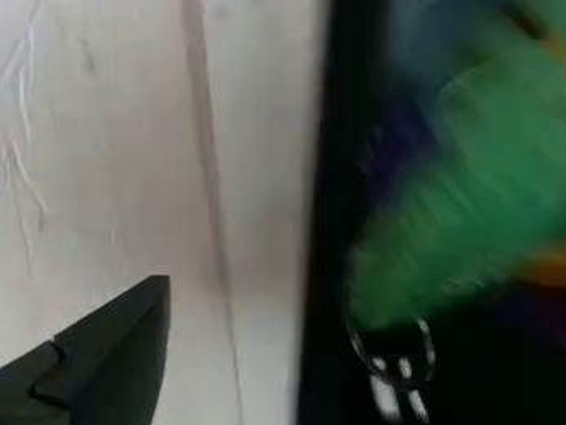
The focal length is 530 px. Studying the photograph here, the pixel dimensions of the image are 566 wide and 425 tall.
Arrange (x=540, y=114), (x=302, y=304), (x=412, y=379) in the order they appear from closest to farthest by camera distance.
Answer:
1. (x=540, y=114)
2. (x=412, y=379)
3. (x=302, y=304)

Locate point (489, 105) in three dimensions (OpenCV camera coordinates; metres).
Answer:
(0.029, -0.015, 0.078)

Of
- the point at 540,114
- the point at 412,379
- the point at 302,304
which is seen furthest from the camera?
the point at 302,304

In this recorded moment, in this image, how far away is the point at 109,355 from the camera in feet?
0.226

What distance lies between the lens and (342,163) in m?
0.112

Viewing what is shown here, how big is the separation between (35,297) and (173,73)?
5.9 centimetres

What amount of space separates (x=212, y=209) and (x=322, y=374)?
44mm

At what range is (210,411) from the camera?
12.4 centimetres

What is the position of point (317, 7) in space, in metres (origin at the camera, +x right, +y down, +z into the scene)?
(0.007, -0.041, 0.107)

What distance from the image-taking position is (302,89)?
110mm

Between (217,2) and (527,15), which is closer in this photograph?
(527,15)

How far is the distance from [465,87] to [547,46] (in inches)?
0.47

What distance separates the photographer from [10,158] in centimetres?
10.8

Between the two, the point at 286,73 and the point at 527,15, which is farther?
the point at 286,73

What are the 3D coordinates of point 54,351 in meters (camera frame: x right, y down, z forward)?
(-0.030, 0.019, 0.069)

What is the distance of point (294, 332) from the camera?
0.399ft

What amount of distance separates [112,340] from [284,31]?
0.068 meters

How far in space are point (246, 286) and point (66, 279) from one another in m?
0.040

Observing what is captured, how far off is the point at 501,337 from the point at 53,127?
91 mm

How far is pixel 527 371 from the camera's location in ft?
0.231

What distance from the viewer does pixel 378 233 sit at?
0.087 meters

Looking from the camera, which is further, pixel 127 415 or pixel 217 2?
pixel 217 2

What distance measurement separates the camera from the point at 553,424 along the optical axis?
0.065 m
